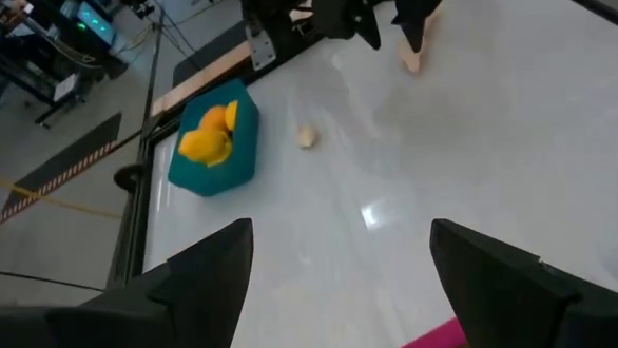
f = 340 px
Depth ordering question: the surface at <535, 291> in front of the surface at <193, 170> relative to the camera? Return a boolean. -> True
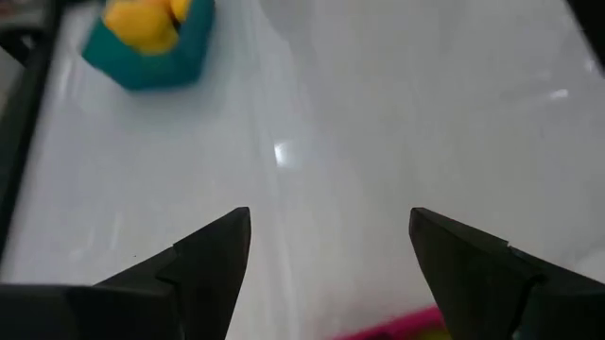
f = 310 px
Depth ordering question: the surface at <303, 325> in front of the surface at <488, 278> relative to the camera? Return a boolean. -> False
